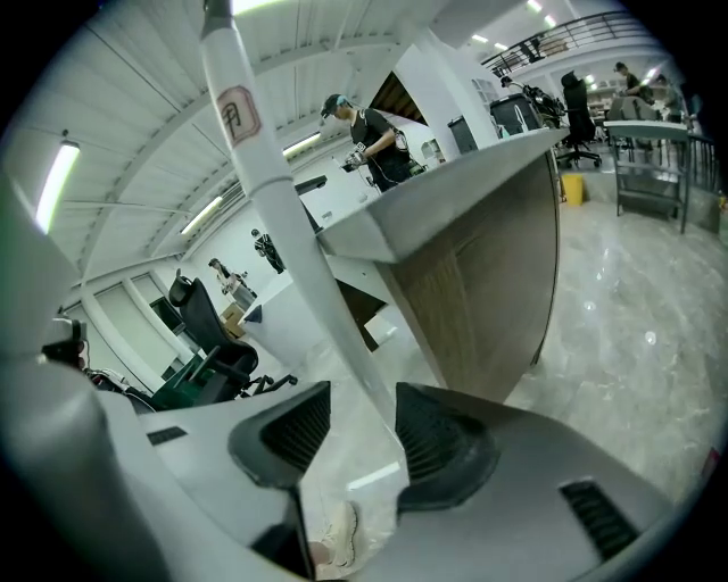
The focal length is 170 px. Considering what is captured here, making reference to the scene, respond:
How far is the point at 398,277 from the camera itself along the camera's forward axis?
0.091 meters

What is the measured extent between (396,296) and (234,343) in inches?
46.34

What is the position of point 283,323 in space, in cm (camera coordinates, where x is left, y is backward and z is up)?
(64.5, -130.7, -21.9)

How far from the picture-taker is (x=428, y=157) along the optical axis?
310.3 centimetres

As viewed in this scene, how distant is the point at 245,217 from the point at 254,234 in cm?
91.5

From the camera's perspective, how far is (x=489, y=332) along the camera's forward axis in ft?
0.488

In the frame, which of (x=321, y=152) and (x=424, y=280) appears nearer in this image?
(x=424, y=280)

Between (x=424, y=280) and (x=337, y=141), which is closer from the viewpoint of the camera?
(x=424, y=280)

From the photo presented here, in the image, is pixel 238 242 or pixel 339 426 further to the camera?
pixel 238 242

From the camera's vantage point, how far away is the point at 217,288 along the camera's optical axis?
3609 mm

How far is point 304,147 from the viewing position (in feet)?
9.643

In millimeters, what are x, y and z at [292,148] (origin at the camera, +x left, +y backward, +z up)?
(1328, -2504, 2774)

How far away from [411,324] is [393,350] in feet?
3.069

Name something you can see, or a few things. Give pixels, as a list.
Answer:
- white handle (289, 227)

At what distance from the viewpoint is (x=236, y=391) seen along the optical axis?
77.6 cm

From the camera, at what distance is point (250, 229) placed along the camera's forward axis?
11.487 feet

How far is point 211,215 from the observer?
2936 millimetres

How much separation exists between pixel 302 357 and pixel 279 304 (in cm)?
53.3
